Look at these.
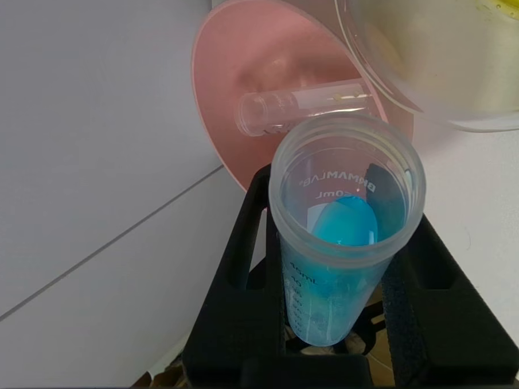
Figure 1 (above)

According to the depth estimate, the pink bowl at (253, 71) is 26 centimeters from the camera.
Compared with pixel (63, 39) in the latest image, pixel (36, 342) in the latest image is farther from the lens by 13 centimeters.
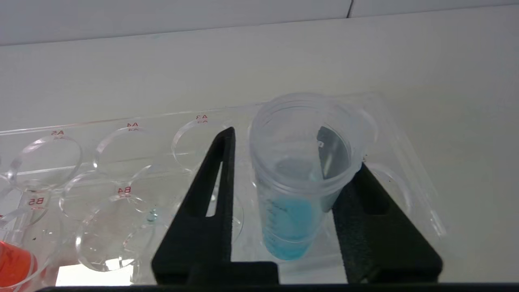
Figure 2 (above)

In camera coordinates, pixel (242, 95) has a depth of 24 centimeters.
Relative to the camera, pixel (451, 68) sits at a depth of 27 centimeters.
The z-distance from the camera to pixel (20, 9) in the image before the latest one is 21 centimeters.
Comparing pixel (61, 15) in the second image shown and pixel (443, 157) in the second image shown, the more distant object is pixel (61, 15) in the second image shown.
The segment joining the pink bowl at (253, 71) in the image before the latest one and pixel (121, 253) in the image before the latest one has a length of 24 centimeters.
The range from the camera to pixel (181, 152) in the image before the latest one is 38 centimeters.
